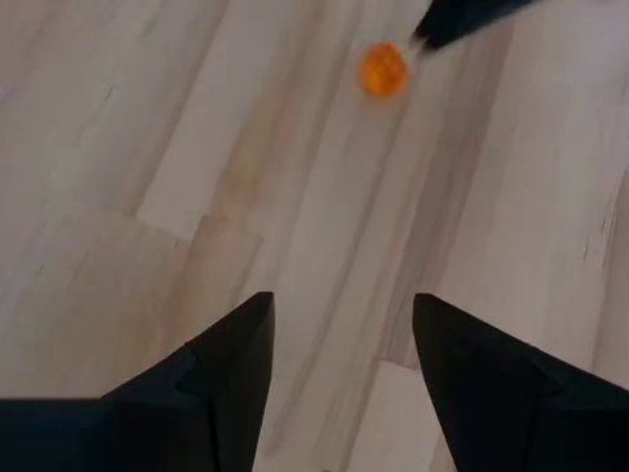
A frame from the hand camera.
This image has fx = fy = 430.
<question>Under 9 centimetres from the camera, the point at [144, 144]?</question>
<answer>No.</answer>
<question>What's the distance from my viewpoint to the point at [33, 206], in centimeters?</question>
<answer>About 14.6 centimetres.</answer>
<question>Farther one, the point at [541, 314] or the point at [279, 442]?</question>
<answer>The point at [541, 314].</answer>
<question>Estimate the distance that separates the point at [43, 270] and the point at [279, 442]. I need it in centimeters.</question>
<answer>About 11.0 centimetres.</answer>
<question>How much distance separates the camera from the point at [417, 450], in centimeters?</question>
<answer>About 19.4 centimetres.</answer>
